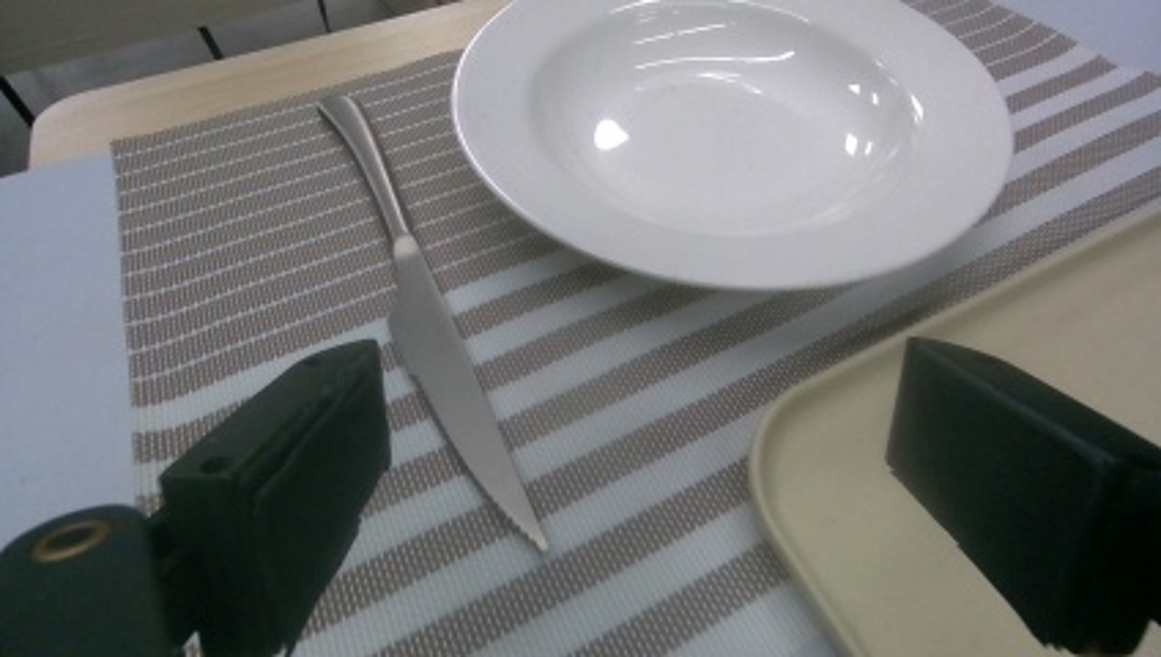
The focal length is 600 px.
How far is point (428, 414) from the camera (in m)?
0.19
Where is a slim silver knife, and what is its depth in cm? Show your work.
Pixel: (434, 351)
Endpoints: (396, 340), (451, 317)
Apparent size = √((451 - 396)² + (340 - 317)²) = 60 px
Physical size ≈ 2.0 cm
Depth = focal length × physical size / apparent size = 600 × 2.0 / 60 = 20.0 cm
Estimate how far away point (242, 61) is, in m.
0.34
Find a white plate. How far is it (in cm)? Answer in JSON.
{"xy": [751, 143], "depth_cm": 25.4}
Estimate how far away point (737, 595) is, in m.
0.16
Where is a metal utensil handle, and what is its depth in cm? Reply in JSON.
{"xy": [340, 110], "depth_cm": 27.1}
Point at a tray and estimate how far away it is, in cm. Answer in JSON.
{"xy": [896, 589], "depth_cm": 15.6}
